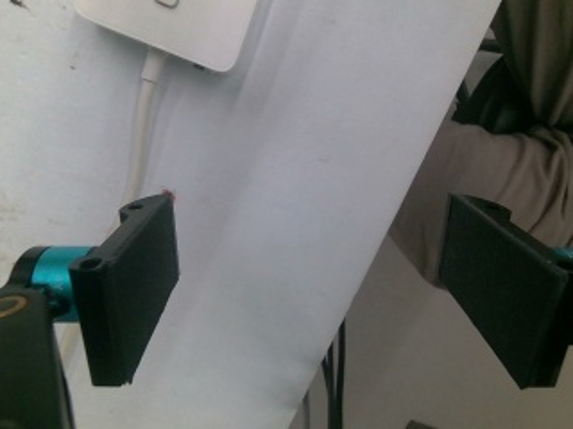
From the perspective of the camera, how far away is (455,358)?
1.163 meters

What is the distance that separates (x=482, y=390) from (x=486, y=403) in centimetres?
5.3

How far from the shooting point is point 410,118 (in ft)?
0.813

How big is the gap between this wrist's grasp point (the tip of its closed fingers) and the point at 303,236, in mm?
152

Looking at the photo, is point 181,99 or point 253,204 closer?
point 181,99

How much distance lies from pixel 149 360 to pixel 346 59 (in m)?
0.248

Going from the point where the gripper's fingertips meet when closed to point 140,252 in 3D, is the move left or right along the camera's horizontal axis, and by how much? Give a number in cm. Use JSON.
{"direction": "left", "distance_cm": 3.8}

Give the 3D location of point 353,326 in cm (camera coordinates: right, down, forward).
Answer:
(18.8, 31.5, 109.9)

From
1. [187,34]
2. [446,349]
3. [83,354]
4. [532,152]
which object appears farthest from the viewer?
[446,349]

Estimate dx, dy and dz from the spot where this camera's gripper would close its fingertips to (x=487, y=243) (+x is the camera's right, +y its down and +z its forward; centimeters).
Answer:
(4.1, -0.1, -2.1)

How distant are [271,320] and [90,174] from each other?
158 mm

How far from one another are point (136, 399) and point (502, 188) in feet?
1.310

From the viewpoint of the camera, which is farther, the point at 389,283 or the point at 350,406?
the point at 350,406

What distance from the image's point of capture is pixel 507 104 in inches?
19.67

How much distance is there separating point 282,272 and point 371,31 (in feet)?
0.536

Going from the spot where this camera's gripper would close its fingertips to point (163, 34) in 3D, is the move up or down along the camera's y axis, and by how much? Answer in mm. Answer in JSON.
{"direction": "up", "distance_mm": 99}

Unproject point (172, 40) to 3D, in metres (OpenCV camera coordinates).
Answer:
(-0.058, -0.089, 0.195)

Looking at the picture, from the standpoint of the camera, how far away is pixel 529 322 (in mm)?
78

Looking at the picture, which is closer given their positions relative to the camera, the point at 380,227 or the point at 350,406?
the point at 380,227

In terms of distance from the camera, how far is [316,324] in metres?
0.285

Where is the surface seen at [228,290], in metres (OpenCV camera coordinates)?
(-0.041, 0.053, 0.272)

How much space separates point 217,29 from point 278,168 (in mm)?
90

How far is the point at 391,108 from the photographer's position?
0.245m

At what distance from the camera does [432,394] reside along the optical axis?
1.198 m

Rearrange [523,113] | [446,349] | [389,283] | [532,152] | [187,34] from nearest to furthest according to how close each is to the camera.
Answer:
[187,34] → [532,152] → [523,113] → [389,283] → [446,349]

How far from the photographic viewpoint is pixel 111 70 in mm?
224

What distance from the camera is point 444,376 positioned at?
1180mm
